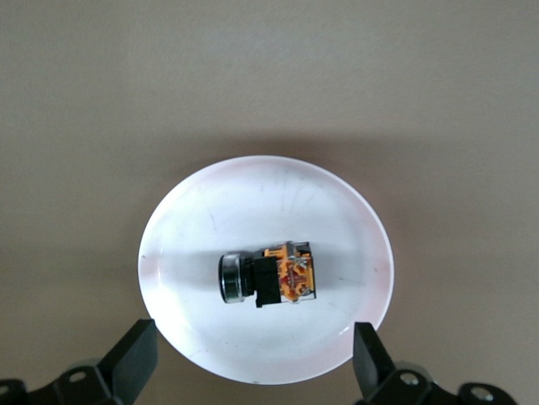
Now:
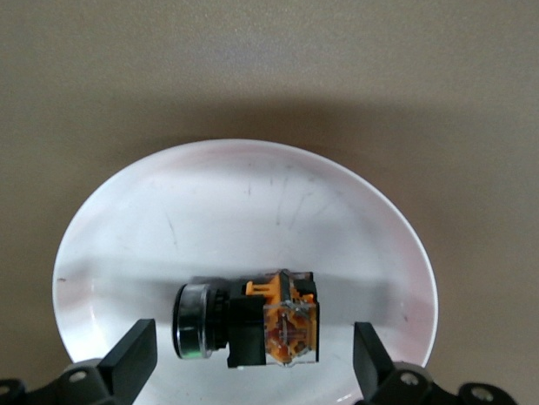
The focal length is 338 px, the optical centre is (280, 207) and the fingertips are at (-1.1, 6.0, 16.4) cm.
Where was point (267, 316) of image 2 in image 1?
[280, 267]
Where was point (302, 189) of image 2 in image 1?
[296, 185]
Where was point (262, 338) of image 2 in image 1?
[278, 284]
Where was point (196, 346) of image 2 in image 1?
[236, 293]
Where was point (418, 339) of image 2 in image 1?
[383, 282]
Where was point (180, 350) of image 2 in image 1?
[225, 297]
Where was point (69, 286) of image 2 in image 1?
[147, 261]
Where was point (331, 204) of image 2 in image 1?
[316, 194]
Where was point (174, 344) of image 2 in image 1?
[221, 293]
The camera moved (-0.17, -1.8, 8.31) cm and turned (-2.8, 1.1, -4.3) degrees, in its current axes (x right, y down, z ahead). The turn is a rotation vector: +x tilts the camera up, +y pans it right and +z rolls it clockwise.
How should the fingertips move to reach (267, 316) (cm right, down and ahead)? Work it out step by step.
Same point in image 1: (280, 267)
Lens distortion: small
Corrected for the turn = (280, 267) rotated by (2.8, -1.1, 4.3) degrees = (270, 250)
Parallax in y = 250 - 316 = -66 px
Pixels from centre = 250 - 207 = 43 px
Depth = (focal length × move down - pixels from centre × move ahead) / parallax = (338 × (-1.8) - 43 × 8.31) / (-66) = (-608.4 - 357.33) / (-66) = -965.73 / (-66) = 14.6 cm
Right of the camera = (x - centre x) × depth / focal length = (267 - 280) × 14.6 / 338 = -0.6 cm
Down from the camera = (y - centre y) × depth / focal length = (316 - 207) × 14.6 / 338 = 4.7 cm
From the fingertips = (right, down, depth) - fingertips = (-0.6, 4.7, 14.6) - (-1.1, 6.0, 16.4) = (0.5, -1.3, -1.8) cm
Between the fingers? maybe
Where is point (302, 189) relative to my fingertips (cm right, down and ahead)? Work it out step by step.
Same point in image 1: (296, 185)
Lens distortion: small
Corrected for the turn = (296, 185) rotated by (2.8, -1.1, 4.3) degrees = (292, 169)
Parallax in y = 169 - 189 = -20 px
Pixels from centre = 169 - 207 = -38 px
Depth = (focal length × move down - pixels from centre × move ahead) / parallax = (338 × (-1.8) - (-38) × 8.31) / (-20) = (-608.4 - (-315.78)) / (-20) = -292.62 / (-20) = 14.6 cm
Right of the camera = (x - centre x) × depth / focal length = (302 - 280) × 14.6 / 338 = 1.0 cm
Down from the camera = (y - centre y) × depth / focal length = (189 - 207) × 14.6 / 338 = -0.8 cm
From the fingertips = (right, down, depth) - fingertips = (1.0, -0.8, 14.6) - (-1.1, 6.0, 16.4) = (2.1, -6.8, -1.8) cm
Between the fingers? no
